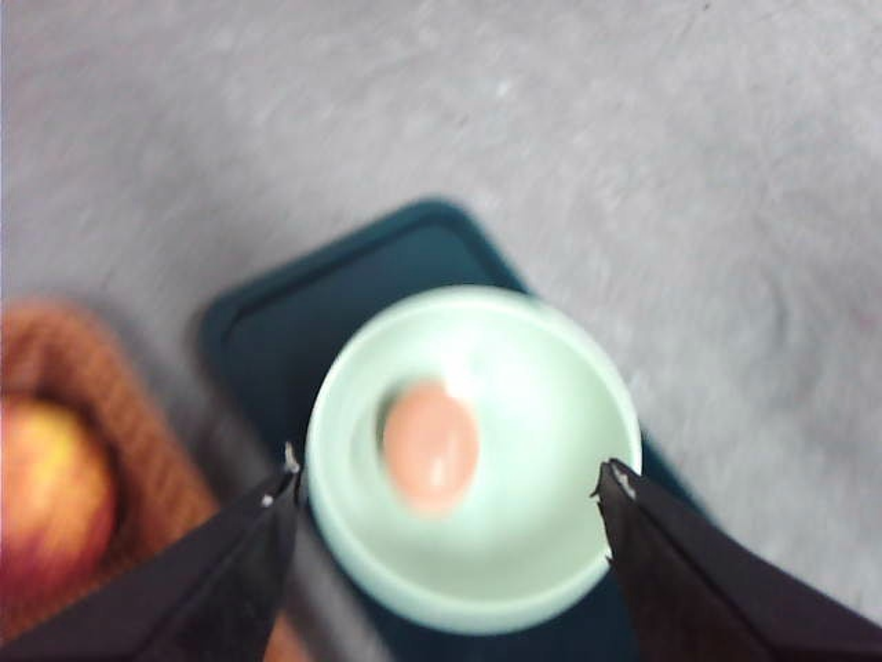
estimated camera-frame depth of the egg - 31.2 centimetres.
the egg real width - 5.4 centimetres.
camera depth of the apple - 21.8 centimetres.
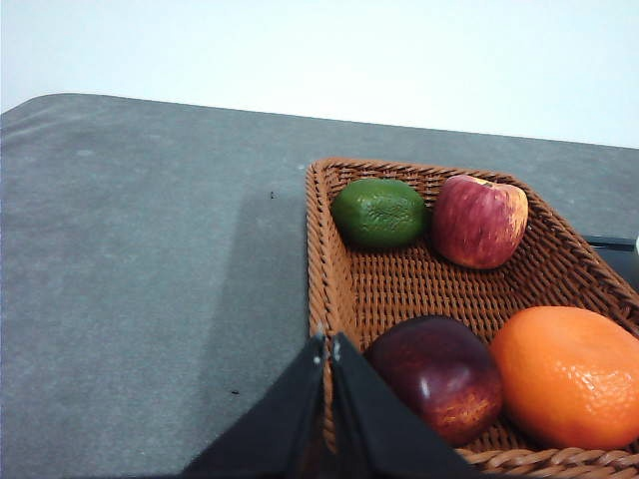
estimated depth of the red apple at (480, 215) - 33.4 centimetres.
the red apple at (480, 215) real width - 6.8 centimetres.
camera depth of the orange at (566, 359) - 21.3 centimetres.
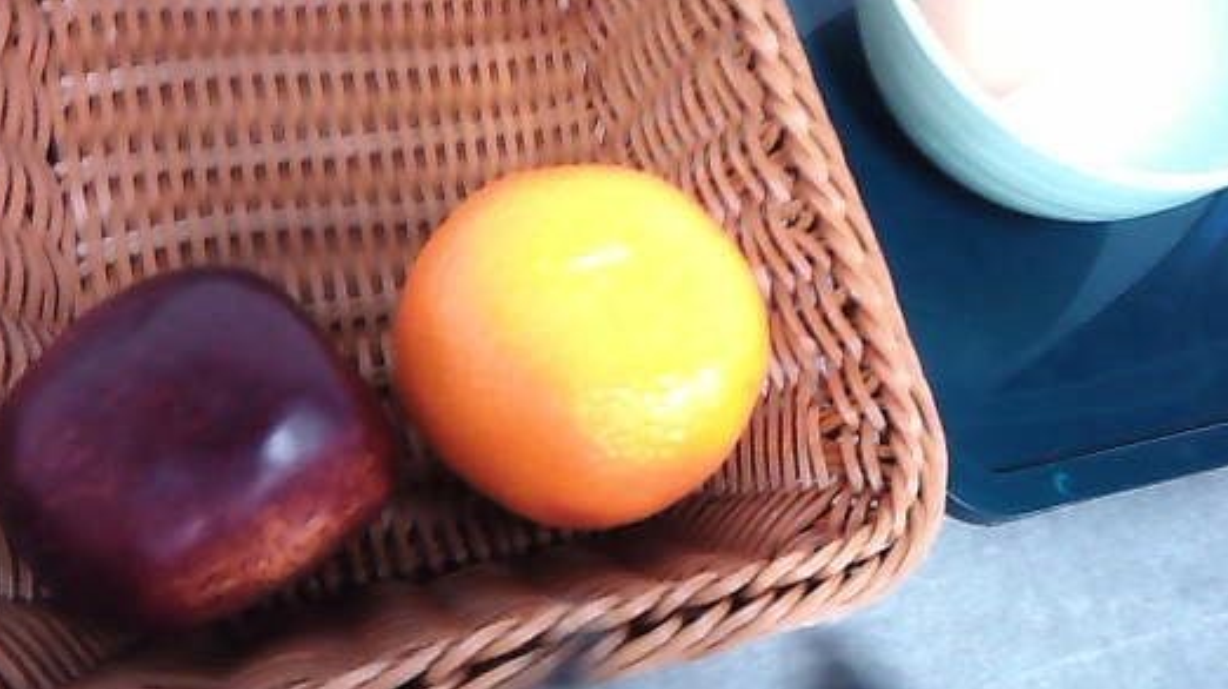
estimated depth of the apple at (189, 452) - 17.6 centimetres.
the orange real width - 7.4 centimetres.
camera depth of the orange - 20.3 centimetres.
